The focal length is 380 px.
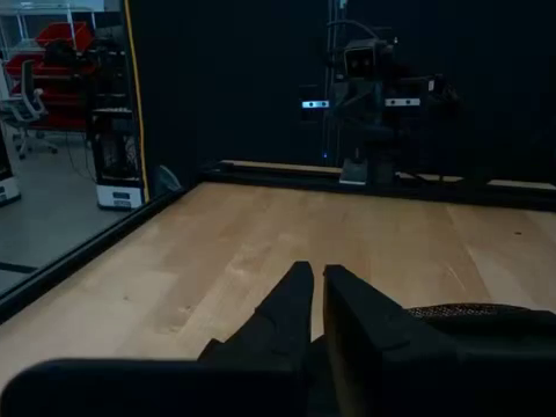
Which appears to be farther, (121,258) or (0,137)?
(0,137)

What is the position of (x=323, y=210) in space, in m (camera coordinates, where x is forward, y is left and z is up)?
(0.642, -0.078, -0.003)

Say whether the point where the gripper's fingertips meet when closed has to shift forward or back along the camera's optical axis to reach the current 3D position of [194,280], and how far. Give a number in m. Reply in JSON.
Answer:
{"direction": "forward", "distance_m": 0.336}

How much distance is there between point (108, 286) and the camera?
17.10 inches

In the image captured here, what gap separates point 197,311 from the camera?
39.3cm

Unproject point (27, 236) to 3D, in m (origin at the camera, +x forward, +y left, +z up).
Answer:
(2.509, 1.707, -0.194)

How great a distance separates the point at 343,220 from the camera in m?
0.606

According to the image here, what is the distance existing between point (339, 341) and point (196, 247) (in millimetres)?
461

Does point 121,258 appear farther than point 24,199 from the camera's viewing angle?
No

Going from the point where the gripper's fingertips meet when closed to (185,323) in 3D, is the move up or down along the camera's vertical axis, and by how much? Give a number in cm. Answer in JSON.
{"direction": "down", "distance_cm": 9.6}

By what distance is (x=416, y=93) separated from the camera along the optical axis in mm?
519

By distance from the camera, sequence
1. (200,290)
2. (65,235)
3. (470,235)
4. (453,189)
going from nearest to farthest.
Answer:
(200,290) < (470,235) < (453,189) < (65,235)

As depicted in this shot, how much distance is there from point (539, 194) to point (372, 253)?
1.415 ft

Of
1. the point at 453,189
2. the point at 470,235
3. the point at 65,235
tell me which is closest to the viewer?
the point at 470,235

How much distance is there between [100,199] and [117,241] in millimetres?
2773

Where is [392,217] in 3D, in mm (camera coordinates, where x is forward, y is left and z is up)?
(621, -188, -15)

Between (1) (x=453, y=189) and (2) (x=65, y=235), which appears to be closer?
(1) (x=453, y=189)

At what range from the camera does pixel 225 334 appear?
359mm

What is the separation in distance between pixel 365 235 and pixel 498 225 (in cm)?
23.2

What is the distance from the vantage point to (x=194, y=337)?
1.176ft

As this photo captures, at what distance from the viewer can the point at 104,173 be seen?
294.6 cm

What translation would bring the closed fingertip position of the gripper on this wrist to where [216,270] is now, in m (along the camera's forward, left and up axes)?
(0.358, 0.086, -0.057)

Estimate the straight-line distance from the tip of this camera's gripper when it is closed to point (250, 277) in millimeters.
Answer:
351

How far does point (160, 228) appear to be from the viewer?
58.2 cm

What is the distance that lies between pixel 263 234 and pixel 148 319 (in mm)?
220

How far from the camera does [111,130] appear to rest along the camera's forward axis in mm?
2761

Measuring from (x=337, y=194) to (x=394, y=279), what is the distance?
0.293 meters
